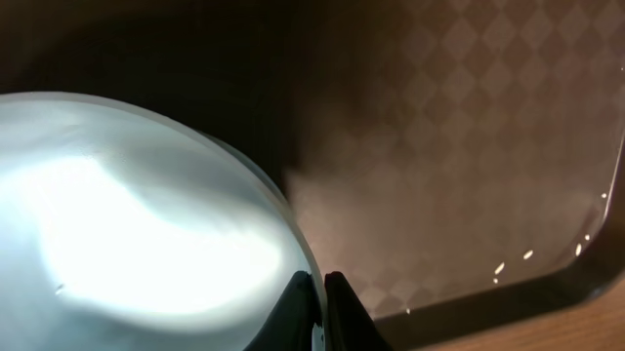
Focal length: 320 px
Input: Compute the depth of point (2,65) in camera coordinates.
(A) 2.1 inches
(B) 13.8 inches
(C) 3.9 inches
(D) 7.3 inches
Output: C
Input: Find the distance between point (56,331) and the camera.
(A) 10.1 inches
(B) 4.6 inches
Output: B
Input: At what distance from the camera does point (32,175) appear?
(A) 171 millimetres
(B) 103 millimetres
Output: B
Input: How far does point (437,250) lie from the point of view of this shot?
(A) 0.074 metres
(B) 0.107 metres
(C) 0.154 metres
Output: C
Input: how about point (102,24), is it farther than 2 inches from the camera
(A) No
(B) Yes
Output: B
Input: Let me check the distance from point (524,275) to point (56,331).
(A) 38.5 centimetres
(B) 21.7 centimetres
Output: B
